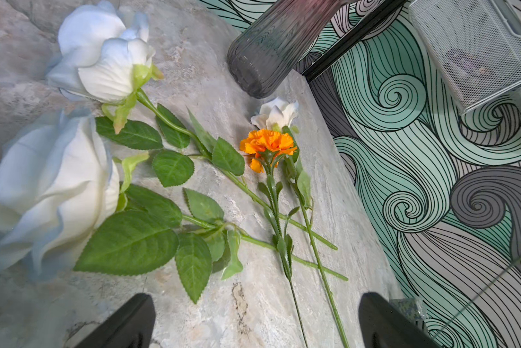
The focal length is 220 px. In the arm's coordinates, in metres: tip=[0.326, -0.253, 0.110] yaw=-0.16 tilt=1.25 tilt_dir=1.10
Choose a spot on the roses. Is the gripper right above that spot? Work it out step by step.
Roses: at (48, 191)
Spot straight below the gripper: (158, 325)
Gap right in the picture ≈ -0.086 m
Gap up in the picture ≈ 0.036 m
Picture right, in the arm's axes = (cos(yaw), sin(yaw)) = (cos(-0.16), sin(-0.16)) = (0.987, -0.159)
Picture up, in the arm's axes = (-sin(yaw), cos(yaw)) = (0.159, 0.987)
Move = gap right · picture right + gap up · picture up = -0.086 · (0.987, -0.159) + 0.036 · (0.159, 0.987) = (-0.079, 0.049) m
New position = tip + move = (0.326, -0.253) + (-0.079, 0.049) = (0.247, -0.204) m
Length of the move = √((-0.079)² + 0.049²) = 0.093 m
Lined up (within 0.02 m)? 0.093 ≥ 0.02, so no
